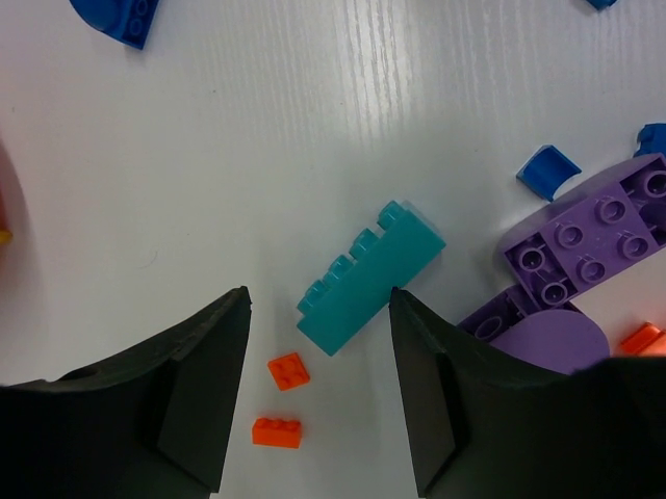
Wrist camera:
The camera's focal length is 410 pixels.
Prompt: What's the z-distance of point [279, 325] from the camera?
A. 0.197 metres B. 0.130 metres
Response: A

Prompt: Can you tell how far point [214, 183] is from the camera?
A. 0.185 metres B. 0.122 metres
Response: A

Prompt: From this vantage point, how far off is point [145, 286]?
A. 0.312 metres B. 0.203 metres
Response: B

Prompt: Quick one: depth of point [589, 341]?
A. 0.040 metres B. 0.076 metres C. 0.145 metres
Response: C

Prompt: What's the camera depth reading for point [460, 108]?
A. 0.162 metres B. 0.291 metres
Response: A

